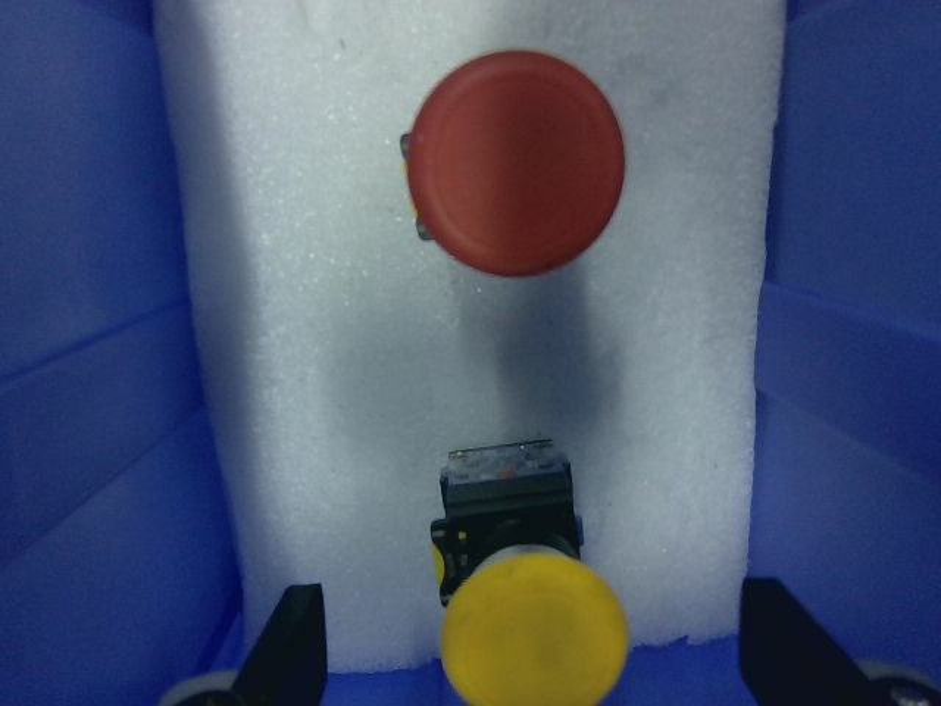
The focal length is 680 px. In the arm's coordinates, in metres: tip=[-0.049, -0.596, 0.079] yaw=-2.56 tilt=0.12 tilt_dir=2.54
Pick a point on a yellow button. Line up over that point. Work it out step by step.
Yellow button: at (535, 633)
Spot straight below the gripper: (527, 599)
Error right in the image: about -0.001 m
Error up in the image: about 0.007 m (as if seen from straight overhead; perspective puts the point's pixel below the landing spot)
Image right, in the arm's axes = (cos(yaw), sin(yaw)) = (cos(-2.56), sin(-2.56)) = (-0.836, -0.549)
Image up, in the arm's axes = (-sin(yaw), cos(yaw)) = (0.549, -0.836)
Move = error right * image right + error up * image up = -0.001 * (-0.836, -0.549) + 0.007 * (0.549, -0.836) = (0.005, -0.005) m
Goal = tip + move = (-0.049, -0.596) + (0.005, -0.005) = (-0.044, -0.601) m
Length of the move = sqrt(0.005^2 + (-0.005)^2) = 0.007 m
Lined up to begin with (within 0.02 m)? 0.007 < 0.02, so yes
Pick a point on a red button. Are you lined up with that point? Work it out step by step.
Red button: at (513, 162)
Spot straight below the gripper: (527, 599)
Error right in the image: about -0.006 m
Error up in the image: about 0.098 m
Image right, in the arm's axes = (cos(yaw), sin(yaw)) = (cos(-2.56), sin(-2.56)) = (-0.836, -0.549)
Image up, in the arm's axes = (-sin(yaw), cos(yaw)) = (0.549, -0.836)
Move = error right * image right + error up * image up = -0.006 * (-0.836, -0.549) + 0.098 * (0.549, -0.836) = (0.059, -0.079) m
Goal = tip + move = (-0.049, -0.596) + (0.059, -0.079) = (0.010, -0.675) m
Length of the move = sqrt(0.059^2 + (-0.079)^2) = 0.099 m
Lined up (within 0.02 m)? 0.099 >= 0.02, so no
